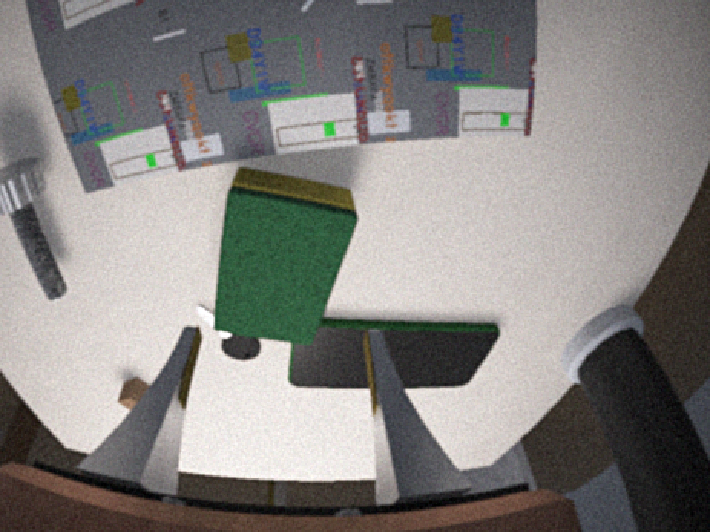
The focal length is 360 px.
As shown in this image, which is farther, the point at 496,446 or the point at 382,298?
the point at 496,446

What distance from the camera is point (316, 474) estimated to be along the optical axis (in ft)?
1.31

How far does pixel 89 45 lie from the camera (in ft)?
0.33

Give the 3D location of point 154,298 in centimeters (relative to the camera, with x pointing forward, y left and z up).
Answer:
(20.1, 12.5, -2.0)

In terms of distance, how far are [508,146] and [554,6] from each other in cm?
7.8

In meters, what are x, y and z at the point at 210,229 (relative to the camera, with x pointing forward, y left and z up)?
(0.178, 0.075, 0.019)

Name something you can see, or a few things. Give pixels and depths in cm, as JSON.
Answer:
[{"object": "sponge", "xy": [279, 255], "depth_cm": 15.9}, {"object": "cube", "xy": [132, 393], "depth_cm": 23.6}, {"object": "key", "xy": [233, 342], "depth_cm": 22.7}, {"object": "bolt", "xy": [14, 195], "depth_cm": 11.3}, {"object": "phone", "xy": [410, 350], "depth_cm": 24.4}, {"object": "book", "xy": [243, 60], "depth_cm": 12.1}]

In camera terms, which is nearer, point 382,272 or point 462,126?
point 462,126

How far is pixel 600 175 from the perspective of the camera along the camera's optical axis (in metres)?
0.18

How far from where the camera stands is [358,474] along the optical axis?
1.351 feet

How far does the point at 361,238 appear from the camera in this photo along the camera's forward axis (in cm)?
19.3

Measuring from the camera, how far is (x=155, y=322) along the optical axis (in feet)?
0.70

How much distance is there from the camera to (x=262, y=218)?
0.15 meters

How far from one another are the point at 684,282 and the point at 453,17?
2.08 metres

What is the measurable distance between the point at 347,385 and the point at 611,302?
0.24 m

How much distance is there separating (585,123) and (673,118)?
88mm

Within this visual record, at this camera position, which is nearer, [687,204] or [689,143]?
[689,143]

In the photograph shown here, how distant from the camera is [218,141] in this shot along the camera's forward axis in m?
0.14
